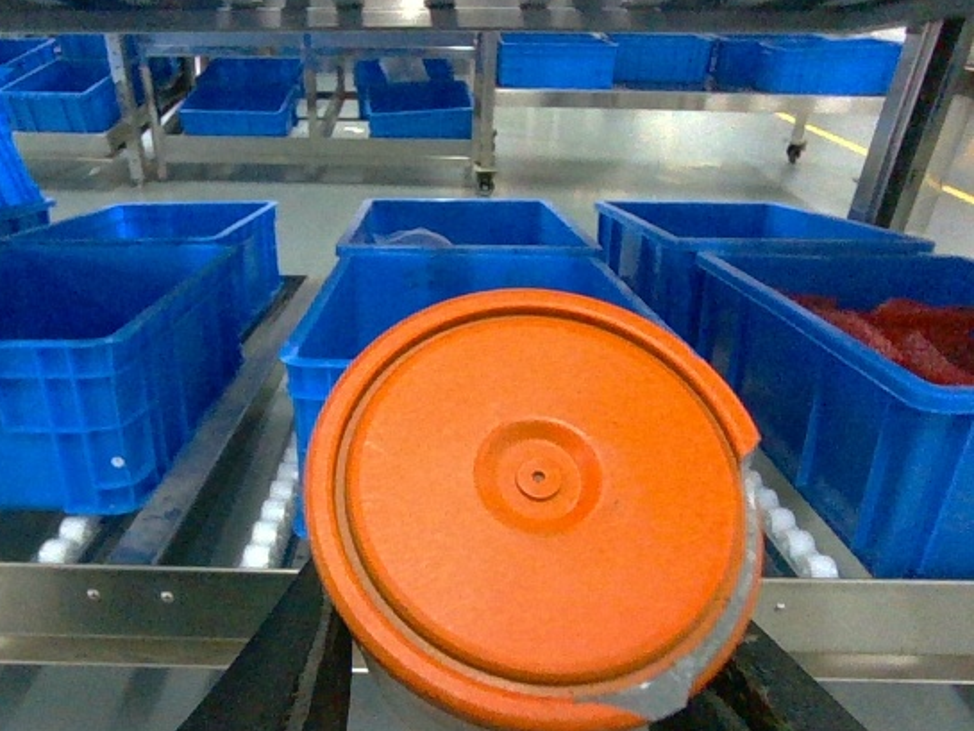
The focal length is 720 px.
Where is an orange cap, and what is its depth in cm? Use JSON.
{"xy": [528, 520], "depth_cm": 6.6}
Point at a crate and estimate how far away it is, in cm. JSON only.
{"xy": [18, 376], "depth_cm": 57.0}
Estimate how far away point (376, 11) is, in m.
1.14
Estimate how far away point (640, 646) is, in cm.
6.3
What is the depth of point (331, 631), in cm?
7.0
